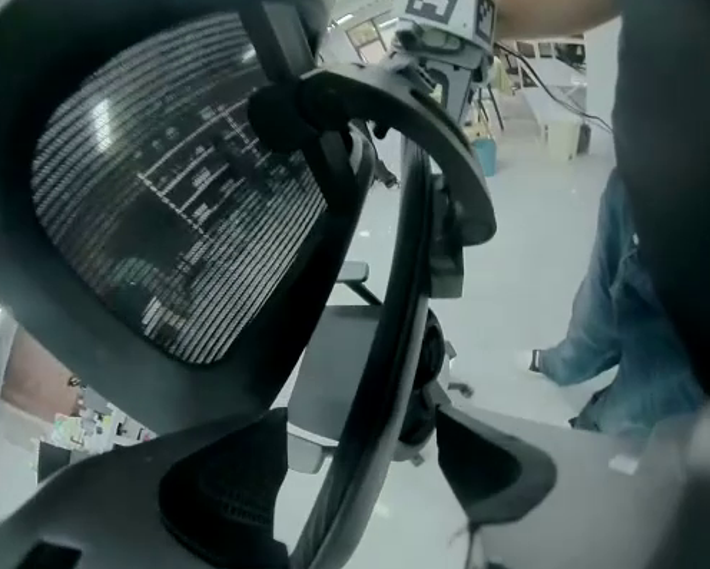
Which lies at the greater depth: the spot at pixel x=460, y=381 or the spot at pixel x=448, y=313? Reply in plain English.
For the spot at pixel x=460, y=381 versus the spot at pixel x=448, y=313, the deeper object is the spot at pixel x=448, y=313.
Roughly how far is the spot at pixel x=528, y=184 from the spot at pixel x=507, y=305 in the actual scene? Round it. Reply in plain English.
The spot at pixel x=528, y=184 and the spot at pixel x=507, y=305 sit about 1.19 m from each other.
how much further back is the spot at pixel x=546, y=217 compared to the spot at pixel x=507, y=305
Round it. Reply in plain English.
The front-to-back separation from the spot at pixel x=507, y=305 back to the spot at pixel x=546, y=217 is 0.17 m.
Check whether the distance from the camera to the spot at pixel x=511, y=194 is below 0.6 m.
no
